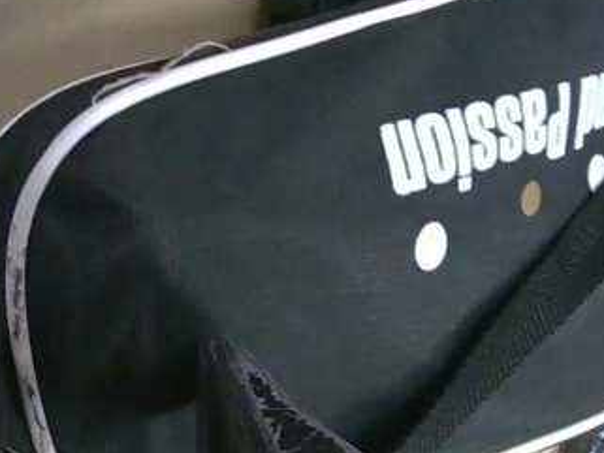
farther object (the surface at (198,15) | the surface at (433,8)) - the surface at (198,15)
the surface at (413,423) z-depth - 18.2 cm
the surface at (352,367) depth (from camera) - 16.7 cm
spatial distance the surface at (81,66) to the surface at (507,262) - 12.0 cm
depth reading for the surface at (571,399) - 22.8 cm
